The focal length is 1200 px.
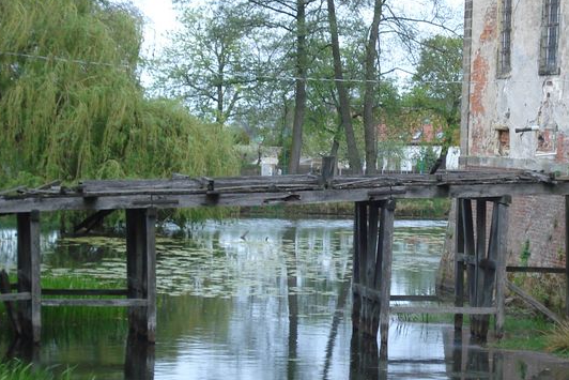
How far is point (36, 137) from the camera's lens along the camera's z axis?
25424mm

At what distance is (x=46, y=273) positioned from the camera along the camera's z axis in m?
23.5

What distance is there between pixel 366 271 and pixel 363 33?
2331 cm

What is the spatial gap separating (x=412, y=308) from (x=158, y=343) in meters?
3.69

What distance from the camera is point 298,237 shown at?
37.1 metres

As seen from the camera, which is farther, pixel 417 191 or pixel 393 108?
pixel 393 108

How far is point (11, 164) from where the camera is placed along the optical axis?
84.5 feet

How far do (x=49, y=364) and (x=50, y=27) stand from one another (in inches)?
455

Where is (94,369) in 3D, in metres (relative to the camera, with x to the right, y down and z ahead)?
(-2.36, 2.25, 15.19)

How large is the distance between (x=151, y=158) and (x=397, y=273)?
6.17 metres

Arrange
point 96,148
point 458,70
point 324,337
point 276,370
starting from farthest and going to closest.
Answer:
point 458,70 > point 96,148 > point 324,337 > point 276,370

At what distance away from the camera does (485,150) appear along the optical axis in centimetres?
2233

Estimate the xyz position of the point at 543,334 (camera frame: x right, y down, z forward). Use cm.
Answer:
(398, 222, 1813)

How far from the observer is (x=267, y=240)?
1401 inches

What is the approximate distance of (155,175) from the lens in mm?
27680

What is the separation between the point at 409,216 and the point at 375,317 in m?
28.5

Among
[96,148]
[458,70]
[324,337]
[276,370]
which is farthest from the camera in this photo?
[458,70]

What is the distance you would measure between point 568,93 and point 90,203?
26.8 feet

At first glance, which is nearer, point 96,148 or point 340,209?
point 96,148

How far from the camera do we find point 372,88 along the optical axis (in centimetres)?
4300

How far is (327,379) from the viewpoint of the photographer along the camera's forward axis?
1530 cm

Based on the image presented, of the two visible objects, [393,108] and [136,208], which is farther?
[393,108]

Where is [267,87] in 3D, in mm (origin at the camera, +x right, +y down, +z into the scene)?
(-567, -3574, 41958)
